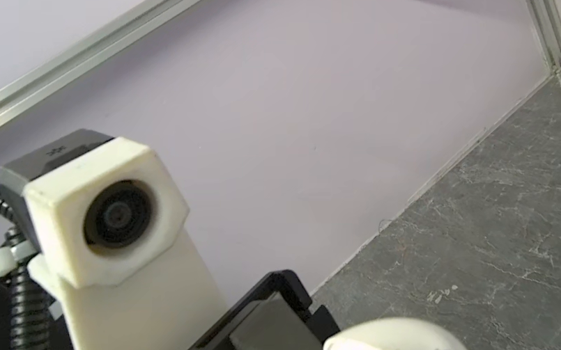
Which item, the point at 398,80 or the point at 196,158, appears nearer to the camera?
the point at 196,158

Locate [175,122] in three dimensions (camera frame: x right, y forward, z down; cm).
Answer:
(-11.8, 60.3, -6.3)

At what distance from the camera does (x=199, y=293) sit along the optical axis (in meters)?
0.19

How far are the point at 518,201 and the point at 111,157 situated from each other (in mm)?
513

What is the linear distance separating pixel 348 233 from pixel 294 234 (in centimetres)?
8.2

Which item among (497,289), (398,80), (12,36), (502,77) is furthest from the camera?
(502,77)

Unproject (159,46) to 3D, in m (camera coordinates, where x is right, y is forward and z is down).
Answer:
(-0.133, 0.577, -0.143)

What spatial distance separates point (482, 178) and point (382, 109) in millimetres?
169

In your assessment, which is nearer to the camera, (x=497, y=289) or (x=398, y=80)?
(x=497, y=289)

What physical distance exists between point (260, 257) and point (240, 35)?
0.28 metres

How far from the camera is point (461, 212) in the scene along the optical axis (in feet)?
1.92

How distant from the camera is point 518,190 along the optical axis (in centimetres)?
54.7

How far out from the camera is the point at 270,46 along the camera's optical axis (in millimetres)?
606

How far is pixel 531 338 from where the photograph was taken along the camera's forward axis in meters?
0.41

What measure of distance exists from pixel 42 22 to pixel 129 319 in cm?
46.4

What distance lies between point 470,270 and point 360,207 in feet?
0.69

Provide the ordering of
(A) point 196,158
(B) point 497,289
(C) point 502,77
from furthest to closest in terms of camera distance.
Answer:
(C) point 502,77 → (A) point 196,158 → (B) point 497,289

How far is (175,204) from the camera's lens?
0.16 meters

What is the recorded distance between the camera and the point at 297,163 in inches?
25.67

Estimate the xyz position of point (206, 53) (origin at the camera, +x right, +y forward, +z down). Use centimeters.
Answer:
(-8.4, 59.0, -14.1)

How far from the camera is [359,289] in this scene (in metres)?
0.60

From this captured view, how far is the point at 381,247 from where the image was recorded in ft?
2.09
